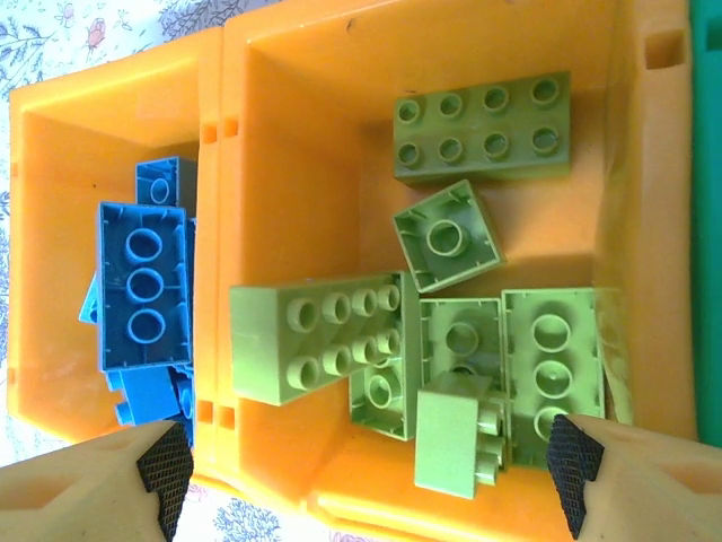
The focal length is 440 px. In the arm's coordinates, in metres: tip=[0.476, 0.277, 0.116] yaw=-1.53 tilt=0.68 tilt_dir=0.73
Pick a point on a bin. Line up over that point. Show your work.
Bin: pixel (304, 114)
Spot straight below the gripper: (439, 393)
Offset right in the picture ≈ -0.042 m
Offset up in the picture ≈ 0.094 m
Picture right, in the arm's axes = (cos(yaw), sin(yaw)) = (cos(-1.53), sin(-1.53)) = (0.041, -0.999)
Picture up, in the arm's axes = (-sin(yaw), cos(yaw)) = (0.999, 0.041)
Move = offset right × picture right + offset up × picture up = -0.042 × (0.041, -0.999) + 0.094 × (0.999, 0.041) = (0.092, 0.046) m
Goal = tip + move = (0.476, 0.277) + (0.092, 0.046) = (0.568, 0.323) m
Length of the move = √(0.092² + 0.046²) = 0.103 m
Already lined up (within 0.02 m)? 0.103 ≥ 0.02, so no
